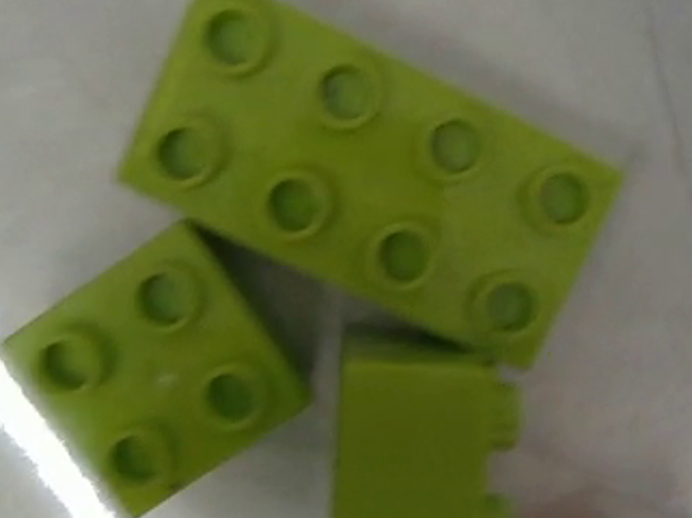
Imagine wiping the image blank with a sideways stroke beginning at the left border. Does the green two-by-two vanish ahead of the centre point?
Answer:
yes
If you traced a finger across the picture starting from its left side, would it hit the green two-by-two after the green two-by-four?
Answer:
no
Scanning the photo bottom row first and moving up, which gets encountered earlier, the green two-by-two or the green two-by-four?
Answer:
the green two-by-two
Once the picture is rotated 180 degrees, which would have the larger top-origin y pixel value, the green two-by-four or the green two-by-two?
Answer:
the green two-by-four
